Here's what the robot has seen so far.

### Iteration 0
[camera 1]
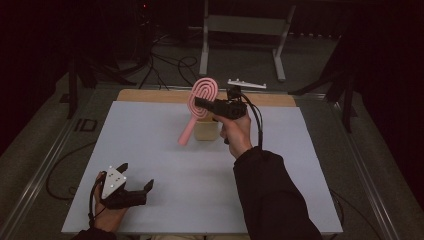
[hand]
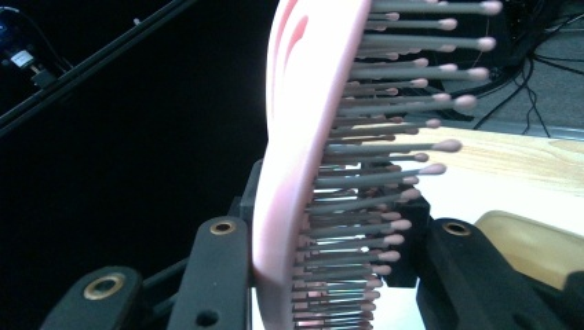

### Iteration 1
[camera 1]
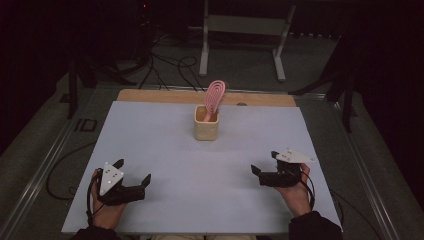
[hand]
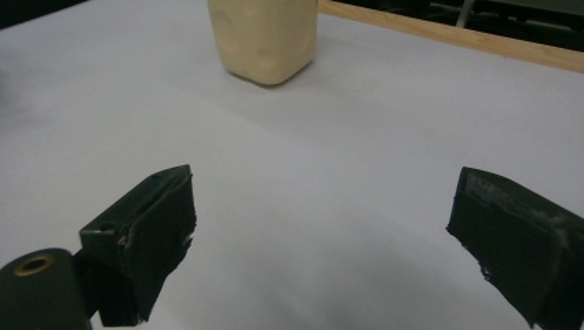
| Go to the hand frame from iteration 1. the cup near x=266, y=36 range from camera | 25.4 centimeters |
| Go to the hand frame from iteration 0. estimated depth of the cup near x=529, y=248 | 18.7 centimeters |
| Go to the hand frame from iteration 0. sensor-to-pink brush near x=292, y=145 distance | 5.7 centimeters |
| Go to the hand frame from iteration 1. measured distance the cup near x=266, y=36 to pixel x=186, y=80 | 11.1 centimeters |
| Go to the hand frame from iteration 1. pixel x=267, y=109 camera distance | 27.6 centimeters |
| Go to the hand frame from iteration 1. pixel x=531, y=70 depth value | 29.8 centimeters |
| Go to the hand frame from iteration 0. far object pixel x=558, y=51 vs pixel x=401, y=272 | Pixel x=558, y=51 |
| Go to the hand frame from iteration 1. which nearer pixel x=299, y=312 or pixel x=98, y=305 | Pixel x=98, y=305 |
